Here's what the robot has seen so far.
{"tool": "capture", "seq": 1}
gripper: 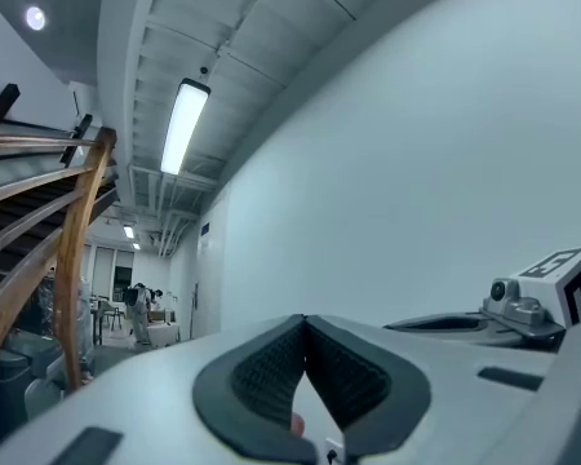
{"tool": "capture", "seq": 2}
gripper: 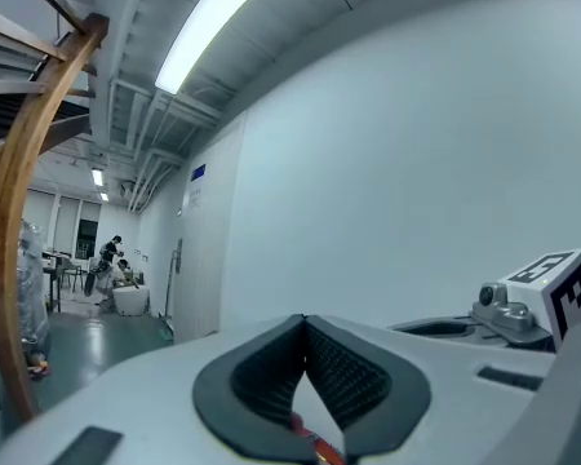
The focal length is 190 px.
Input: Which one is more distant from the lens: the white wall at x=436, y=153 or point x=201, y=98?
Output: point x=201, y=98
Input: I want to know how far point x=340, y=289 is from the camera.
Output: 68.6 centimetres
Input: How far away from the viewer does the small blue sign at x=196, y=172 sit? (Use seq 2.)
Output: 187.9 centimetres
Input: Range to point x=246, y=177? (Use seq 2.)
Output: 122.3 centimetres
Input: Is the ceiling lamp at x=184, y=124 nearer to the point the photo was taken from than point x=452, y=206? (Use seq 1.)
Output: no
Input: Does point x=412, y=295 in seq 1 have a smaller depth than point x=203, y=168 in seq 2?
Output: yes
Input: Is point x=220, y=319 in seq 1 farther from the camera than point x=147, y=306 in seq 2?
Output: no
